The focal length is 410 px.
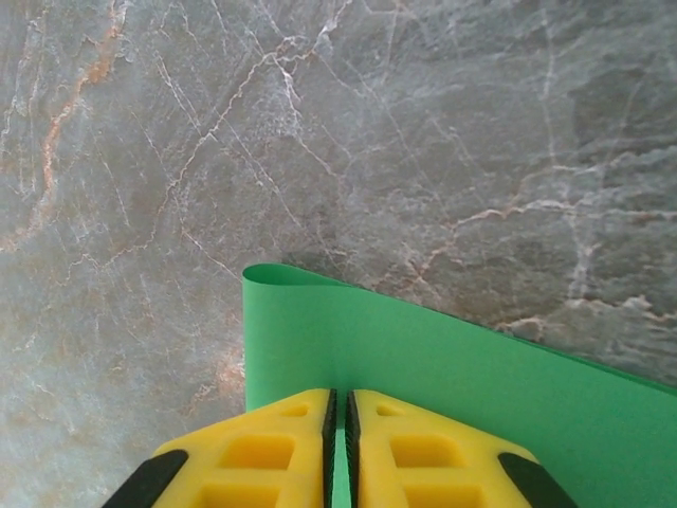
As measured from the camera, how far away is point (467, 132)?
2.57 inches

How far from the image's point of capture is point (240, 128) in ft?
0.308

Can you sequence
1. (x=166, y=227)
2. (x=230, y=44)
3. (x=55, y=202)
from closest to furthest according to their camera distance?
(x=230, y=44)
(x=166, y=227)
(x=55, y=202)

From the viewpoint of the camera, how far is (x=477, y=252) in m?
0.069

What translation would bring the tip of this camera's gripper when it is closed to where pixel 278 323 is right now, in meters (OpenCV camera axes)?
(-0.015, -0.019, 0.001)

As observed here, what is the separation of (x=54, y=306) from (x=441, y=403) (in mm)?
188

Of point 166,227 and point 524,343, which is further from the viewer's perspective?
point 166,227

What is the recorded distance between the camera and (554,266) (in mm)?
62

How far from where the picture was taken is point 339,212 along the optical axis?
8.3cm

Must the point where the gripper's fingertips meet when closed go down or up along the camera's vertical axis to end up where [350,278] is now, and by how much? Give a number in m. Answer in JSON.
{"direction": "up", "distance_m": 0.029}

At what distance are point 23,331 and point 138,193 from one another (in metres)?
0.163

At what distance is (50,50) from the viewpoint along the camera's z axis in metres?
0.136

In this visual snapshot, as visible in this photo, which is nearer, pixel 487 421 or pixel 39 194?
pixel 487 421

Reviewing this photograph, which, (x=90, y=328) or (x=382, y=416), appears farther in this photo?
(x=90, y=328)

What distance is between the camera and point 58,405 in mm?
221

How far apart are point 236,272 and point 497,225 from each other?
0.219ft

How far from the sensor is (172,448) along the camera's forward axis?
6.5 cm

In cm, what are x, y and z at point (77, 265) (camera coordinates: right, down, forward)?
(-10.5, 0.6, 16.3)

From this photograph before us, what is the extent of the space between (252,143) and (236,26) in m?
0.024

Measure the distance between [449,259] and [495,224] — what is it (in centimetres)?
1.0

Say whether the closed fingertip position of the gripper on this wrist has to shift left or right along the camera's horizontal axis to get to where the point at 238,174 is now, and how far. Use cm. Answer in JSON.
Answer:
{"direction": "left", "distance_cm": 2.5}

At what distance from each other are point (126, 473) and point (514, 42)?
221 mm

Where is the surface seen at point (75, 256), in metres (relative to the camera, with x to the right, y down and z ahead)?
(-0.106, 0.002, 0.163)

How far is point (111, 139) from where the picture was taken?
12.7 centimetres

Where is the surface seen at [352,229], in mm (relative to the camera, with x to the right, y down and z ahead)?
(2, -4, 82)

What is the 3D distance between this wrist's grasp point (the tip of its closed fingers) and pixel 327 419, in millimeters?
20

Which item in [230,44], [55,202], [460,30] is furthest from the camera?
[55,202]
